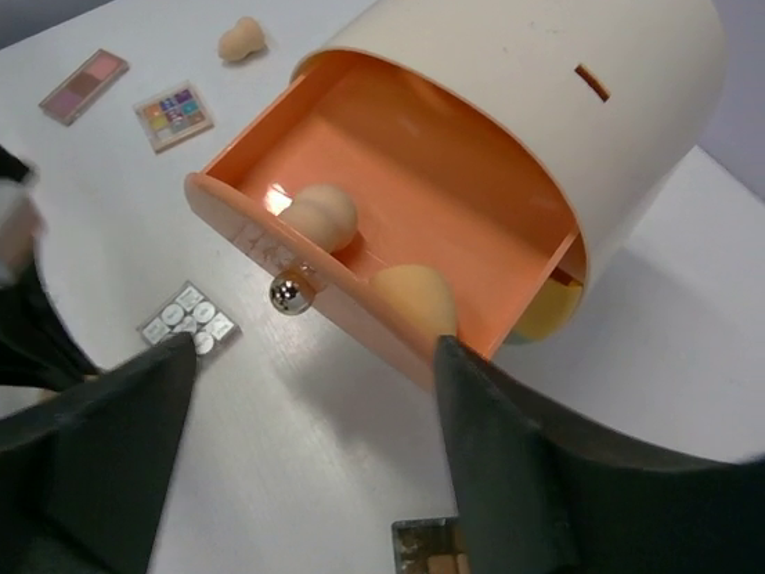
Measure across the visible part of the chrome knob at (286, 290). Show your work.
True size ≈ 2.2 cm
Edges: (274, 278), (306, 309)
Size in pixels = sqrt((306 - 274)^2 + (309 - 278)^2) = 45 px
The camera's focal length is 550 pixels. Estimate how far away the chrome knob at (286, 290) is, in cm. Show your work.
Distance from the camera = focal length * true size / size in pixels = 550 * 2.2 / 45 = 26.9 cm
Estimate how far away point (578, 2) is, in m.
0.277
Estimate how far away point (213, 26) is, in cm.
66.6
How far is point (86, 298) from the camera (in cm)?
51.2
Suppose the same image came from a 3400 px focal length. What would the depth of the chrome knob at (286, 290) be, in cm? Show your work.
Distance from the camera = focal length * true size / size in pixels = 3400 * 2.2 / 45 = 166.2 cm
